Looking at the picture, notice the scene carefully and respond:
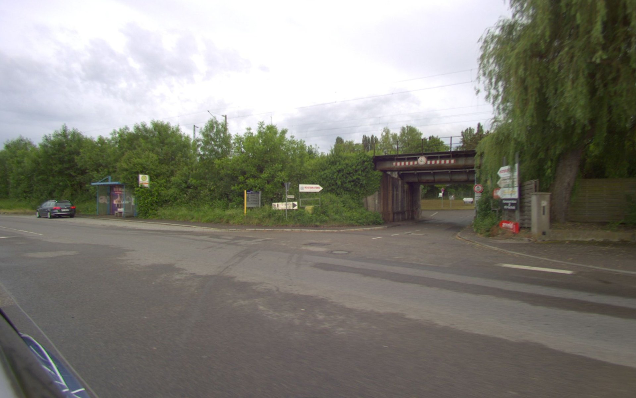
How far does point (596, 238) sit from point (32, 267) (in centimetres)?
1704

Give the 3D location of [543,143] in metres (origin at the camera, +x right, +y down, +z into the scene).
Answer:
(10.36, -2.36, 14.87)

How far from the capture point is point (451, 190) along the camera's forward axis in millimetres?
67975

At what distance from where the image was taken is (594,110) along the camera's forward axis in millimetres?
10110

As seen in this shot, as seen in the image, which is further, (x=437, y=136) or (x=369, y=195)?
(x=437, y=136)

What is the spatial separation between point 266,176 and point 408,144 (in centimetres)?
5386

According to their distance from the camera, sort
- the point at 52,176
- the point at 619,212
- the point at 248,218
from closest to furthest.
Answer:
the point at 619,212, the point at 248,218, the point at 52,176

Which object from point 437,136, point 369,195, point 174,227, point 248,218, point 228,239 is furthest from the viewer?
point 437,136

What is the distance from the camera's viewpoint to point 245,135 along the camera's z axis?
943 inches

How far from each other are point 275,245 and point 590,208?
13323 millimetres

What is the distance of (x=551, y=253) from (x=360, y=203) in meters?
17.8

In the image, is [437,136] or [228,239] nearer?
[228,239]

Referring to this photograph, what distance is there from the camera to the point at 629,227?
1260cm

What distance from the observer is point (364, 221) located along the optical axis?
2437 cm

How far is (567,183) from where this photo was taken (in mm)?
13108

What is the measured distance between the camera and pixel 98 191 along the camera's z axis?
102 feet

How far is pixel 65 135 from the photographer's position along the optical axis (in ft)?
120

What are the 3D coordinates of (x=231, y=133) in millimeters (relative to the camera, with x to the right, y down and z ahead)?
(-6723, -5121, 27121)

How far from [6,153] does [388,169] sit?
49.8 meters

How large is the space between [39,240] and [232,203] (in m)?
12.0

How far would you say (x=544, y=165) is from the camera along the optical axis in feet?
45.8

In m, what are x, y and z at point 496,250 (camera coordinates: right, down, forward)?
(5.73, 1.61, 10.32)

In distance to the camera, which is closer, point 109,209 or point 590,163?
point 590,163
